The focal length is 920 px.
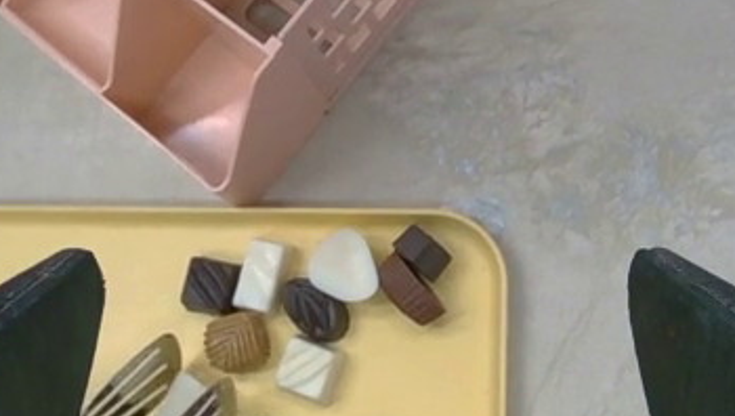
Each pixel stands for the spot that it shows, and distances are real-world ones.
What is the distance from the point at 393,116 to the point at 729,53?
6.42 inches

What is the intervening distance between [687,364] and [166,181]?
380mm

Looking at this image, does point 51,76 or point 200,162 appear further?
point 51,76

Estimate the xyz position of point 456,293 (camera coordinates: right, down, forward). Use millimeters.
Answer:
(42, 39, 426)

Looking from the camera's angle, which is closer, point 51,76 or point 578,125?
point 578,125

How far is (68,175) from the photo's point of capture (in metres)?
0.484

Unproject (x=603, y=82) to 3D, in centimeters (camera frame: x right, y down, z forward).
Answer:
(11.4, -6.0, 43.7)

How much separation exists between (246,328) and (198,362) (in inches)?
1.41

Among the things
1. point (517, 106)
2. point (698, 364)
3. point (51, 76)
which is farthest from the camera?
point (51, 76)

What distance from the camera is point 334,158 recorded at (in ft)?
1.495

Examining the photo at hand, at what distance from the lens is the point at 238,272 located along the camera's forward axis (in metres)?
0.442

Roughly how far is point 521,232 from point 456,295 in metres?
0.043

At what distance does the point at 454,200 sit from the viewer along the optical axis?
1.440 ft

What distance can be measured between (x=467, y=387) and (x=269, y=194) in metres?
0.135

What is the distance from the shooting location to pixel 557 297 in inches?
16.56

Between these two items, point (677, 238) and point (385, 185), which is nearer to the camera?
point (677, 238)

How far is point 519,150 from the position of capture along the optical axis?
43.8cm

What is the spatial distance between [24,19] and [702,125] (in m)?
0.344

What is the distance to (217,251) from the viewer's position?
0.455 metres

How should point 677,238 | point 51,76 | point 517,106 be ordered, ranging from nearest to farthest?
point 677,238, point 517,106, point 51,76

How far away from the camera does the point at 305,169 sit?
458 mm

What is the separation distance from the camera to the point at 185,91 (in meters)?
0.475

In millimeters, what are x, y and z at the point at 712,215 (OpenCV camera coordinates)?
(157, 3, 414)
